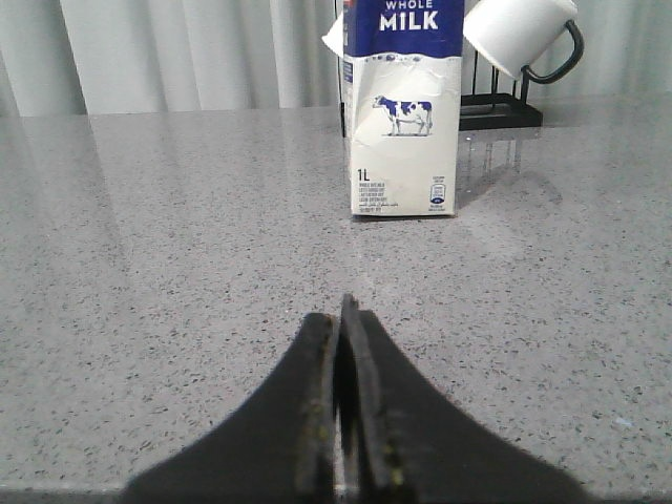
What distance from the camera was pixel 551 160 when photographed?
0.481 m

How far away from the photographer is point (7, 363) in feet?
0.818

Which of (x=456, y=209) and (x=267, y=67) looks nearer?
(x=456, y=209)

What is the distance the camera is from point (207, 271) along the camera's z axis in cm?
32.2

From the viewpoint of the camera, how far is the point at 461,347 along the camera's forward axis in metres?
0.241

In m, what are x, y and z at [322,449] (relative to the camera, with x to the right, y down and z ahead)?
(-0.002, 0.029, 0.068)

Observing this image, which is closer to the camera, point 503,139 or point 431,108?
point 431,108

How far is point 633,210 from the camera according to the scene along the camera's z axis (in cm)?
36.9

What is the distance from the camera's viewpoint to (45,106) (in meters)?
0.783

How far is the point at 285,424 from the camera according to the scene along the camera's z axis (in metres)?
0.071

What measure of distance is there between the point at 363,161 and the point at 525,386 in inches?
7.42

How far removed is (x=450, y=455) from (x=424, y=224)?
30.8 centimetres

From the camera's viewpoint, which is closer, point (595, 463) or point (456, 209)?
point (595, 463)

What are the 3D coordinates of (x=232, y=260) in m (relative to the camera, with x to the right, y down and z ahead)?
(-0.067, 0.021, 0.332)

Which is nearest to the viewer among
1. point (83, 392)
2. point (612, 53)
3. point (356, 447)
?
point (356, 447)

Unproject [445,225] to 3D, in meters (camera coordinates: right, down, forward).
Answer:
(0.077, -0.002, 0.363)

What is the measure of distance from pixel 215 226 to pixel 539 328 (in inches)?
9.32

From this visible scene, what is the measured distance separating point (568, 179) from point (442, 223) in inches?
5.54

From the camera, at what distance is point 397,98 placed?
0.337 metres

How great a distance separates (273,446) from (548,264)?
0.276 m

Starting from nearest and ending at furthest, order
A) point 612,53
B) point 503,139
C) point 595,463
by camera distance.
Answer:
point 595,463 → point 503,139 → point 612,53

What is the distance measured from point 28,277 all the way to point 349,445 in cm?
30.1

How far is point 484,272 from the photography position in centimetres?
30.2
